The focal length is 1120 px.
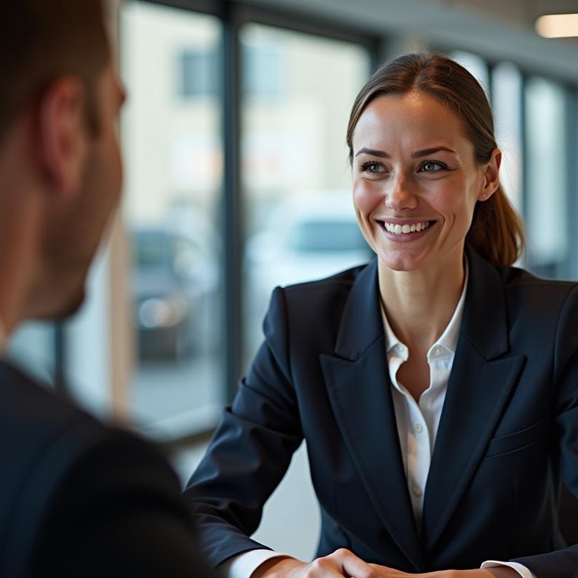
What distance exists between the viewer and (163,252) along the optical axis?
6280 millimetres

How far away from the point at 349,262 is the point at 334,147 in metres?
0.93

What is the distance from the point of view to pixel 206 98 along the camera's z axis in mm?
6522

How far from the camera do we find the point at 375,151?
2.11 metres

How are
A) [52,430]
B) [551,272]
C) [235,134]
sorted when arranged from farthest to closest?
[551,272], [235,134], [52,430]

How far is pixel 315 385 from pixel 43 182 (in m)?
1.23

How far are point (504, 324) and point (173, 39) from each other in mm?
4464

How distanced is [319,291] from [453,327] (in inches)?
11.2

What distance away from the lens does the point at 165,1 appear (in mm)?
5976

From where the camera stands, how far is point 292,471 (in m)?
2.80

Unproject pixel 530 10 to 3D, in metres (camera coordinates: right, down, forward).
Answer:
(1.76, -2.03, 8.25)

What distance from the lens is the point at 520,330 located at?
2.07 metres

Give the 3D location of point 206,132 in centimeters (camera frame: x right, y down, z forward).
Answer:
(-48, -91, 653)

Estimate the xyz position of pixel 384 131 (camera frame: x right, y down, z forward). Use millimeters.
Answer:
(178, -293, 2095)

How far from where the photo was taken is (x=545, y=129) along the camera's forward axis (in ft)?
39.3

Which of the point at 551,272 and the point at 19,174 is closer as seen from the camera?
the point at 19,174

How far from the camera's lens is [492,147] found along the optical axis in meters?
2.23

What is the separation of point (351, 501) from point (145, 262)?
14.0 feet

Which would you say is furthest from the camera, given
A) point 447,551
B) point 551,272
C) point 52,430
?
point 551,272

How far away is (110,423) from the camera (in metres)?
0.86

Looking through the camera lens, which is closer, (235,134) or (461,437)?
(461,437)

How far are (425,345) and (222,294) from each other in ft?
15.6
